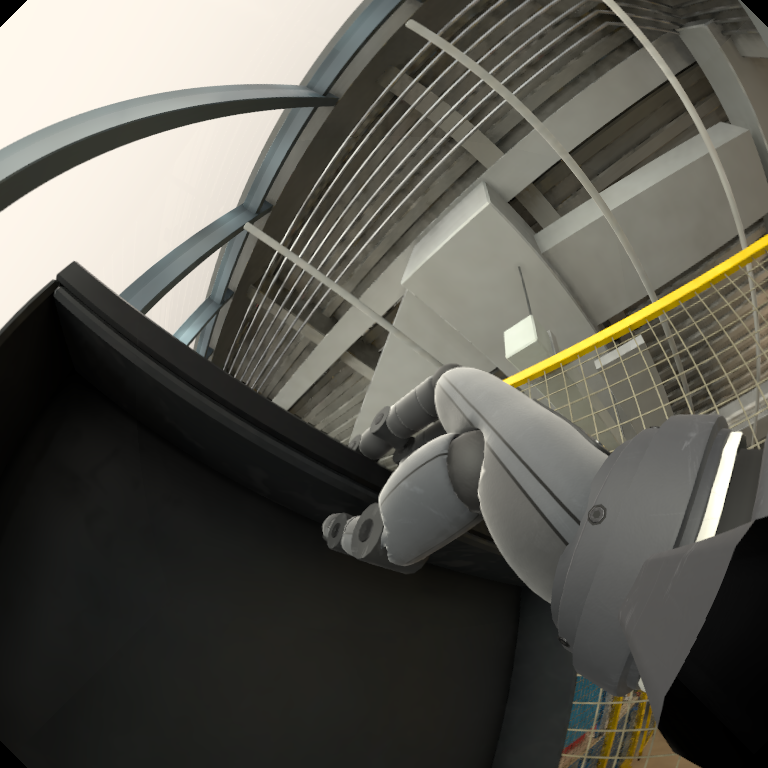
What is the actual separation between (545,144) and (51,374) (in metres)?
2.349

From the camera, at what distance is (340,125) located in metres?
1.763

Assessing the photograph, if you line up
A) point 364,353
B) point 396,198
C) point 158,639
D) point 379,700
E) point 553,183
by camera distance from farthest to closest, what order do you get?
point 364,353 → point 396,198 → point 553,183 → point 379,700 → point 158,639

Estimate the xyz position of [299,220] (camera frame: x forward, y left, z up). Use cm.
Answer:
(285.9, 86.5, 167.4)

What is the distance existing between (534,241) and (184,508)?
2.071 meters

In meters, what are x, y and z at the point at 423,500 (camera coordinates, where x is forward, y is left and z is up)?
(0.085, -0.011, -0.033)

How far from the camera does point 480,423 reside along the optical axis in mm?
88

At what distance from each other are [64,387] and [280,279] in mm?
3811

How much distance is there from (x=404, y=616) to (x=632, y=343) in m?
1.053

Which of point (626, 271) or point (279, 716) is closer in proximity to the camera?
point (279, 716)

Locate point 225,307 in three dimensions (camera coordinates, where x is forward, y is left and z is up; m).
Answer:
(2.896, 1.625, 0.784)

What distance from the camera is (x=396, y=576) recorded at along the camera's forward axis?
0.740ft

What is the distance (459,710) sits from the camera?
17.8 cm

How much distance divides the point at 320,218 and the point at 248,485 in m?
3.260

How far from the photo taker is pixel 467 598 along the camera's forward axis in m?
0.254

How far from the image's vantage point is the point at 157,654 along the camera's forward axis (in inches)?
3.93

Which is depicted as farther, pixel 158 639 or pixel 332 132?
pixel 332 132

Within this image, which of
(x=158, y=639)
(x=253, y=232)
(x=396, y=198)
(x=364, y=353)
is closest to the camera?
(x=158, y=639)

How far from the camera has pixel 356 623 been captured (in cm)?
18.6

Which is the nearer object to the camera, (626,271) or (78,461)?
(78,461)

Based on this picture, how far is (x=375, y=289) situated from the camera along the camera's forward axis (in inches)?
103.28

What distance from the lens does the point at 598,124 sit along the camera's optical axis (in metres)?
1.174

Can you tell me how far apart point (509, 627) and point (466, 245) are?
1.702m
